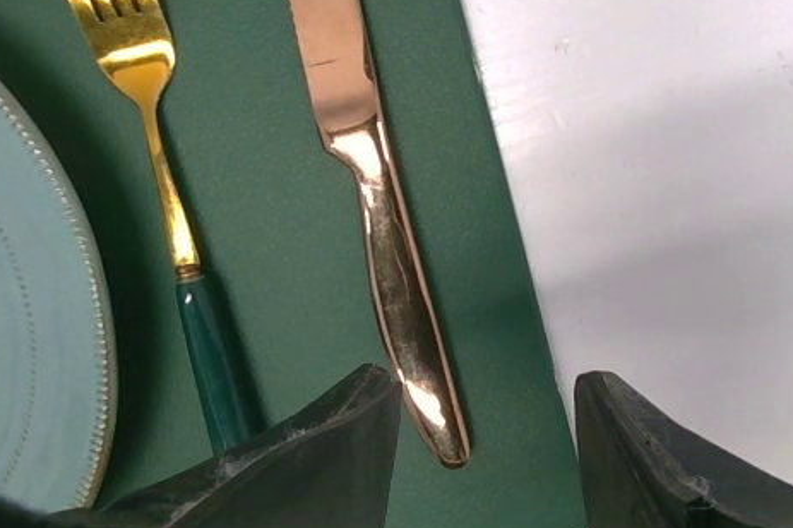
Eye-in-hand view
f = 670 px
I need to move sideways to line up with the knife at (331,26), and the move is 1.7 inches left.
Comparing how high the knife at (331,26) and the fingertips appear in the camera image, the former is higher.
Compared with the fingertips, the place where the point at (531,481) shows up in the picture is lower.
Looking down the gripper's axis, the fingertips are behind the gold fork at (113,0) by 4.0 inches.
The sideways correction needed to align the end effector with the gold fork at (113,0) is 4.1 inches left.
